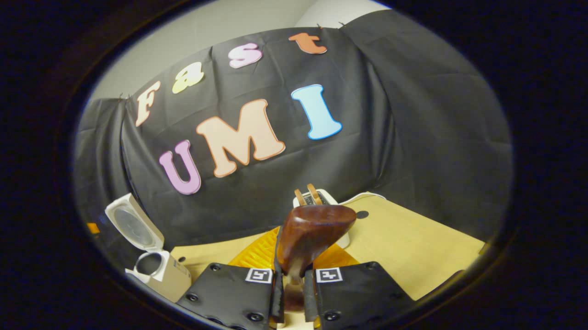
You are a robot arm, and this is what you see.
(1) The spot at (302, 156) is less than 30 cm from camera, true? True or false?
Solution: False
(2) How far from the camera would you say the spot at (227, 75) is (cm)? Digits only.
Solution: 57.3
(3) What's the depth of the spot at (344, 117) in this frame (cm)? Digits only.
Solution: 65.8
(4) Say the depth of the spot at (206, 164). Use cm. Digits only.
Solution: 62.1
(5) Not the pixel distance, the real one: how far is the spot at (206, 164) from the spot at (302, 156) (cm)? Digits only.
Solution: 46.3
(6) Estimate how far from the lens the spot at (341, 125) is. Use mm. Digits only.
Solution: 660
